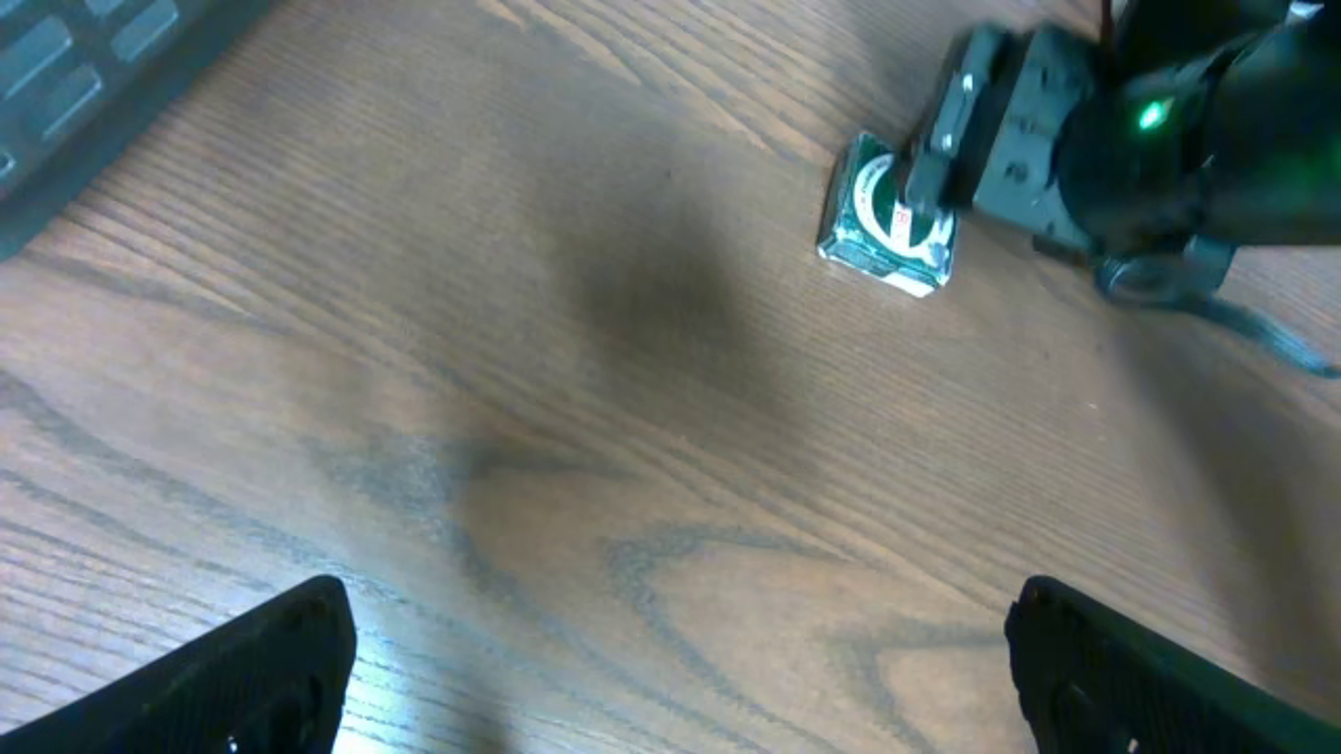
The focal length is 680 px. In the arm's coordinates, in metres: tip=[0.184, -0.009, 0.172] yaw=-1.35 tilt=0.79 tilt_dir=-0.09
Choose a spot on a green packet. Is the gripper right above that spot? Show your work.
Green packet: at (891, 241)
Going straight down, the gripper lands at: (533, 590)
Error right in the picture ≈ 0.151 m
Error up in the picture ≈ 0.159 m
Picture right, in the arm's axes = (cos(yaw), sin(yaw)) = (cos(-1.35), sin(-1.35)) = (0.219, -0.976)
Picture up, in the arm's axes = (-sin(yaw), cos(yaw)) = (0.976, 0.219)
Move = error right * picture right + error up * picture up = 0.151 * (0.219, -0.976) + 0.159 * (0.976, 0.219) = (0.188, -0.113) m
Goal = tip + move = (0.184, -0.009) + (0.188, -0.113) = (0.372, -0.122) m
Distance to move = sqrt(0.188^2 + (-0.113)^2) = 0.219 m
Lined up (within 0.02 m)? 0.219 >= 0.02, so no
